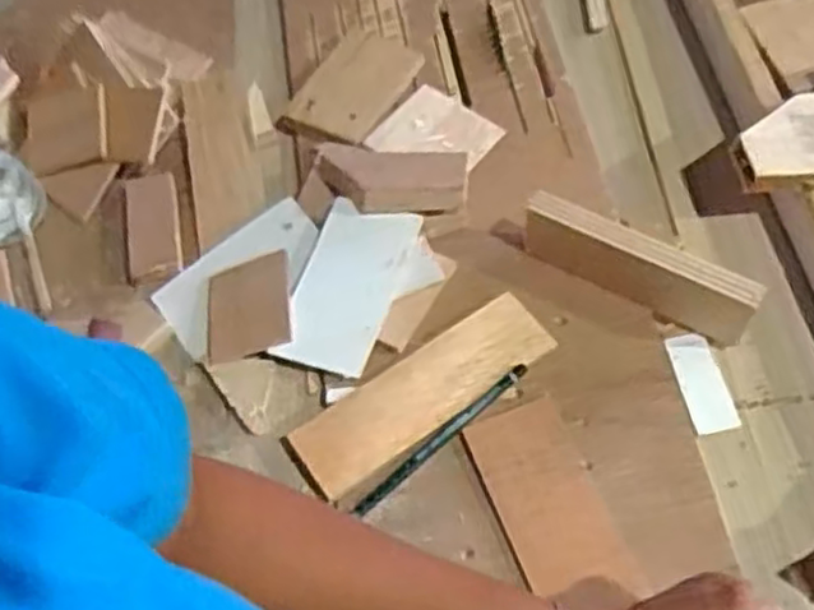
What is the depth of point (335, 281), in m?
0.575
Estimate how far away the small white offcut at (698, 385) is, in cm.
54.0
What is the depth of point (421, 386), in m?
0.536
